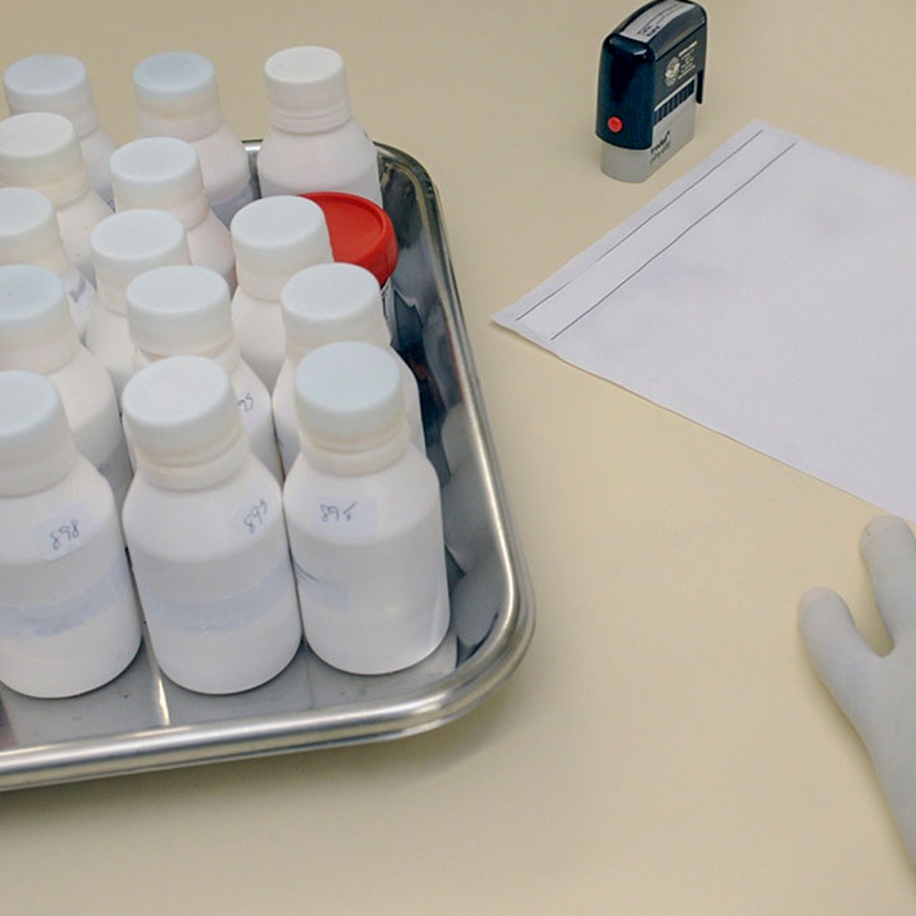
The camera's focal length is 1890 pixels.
The estimated depth of the white bottle cap at pixel 10,433 from the camera is 51.6 centimetres.
The actual length of the white plastic bottle at pixel 207,533 is close to 9.5 centimetres.
From the image, the width of the white plastic bottle at pixel 207,533 is estimated at 4.3 centimetres.
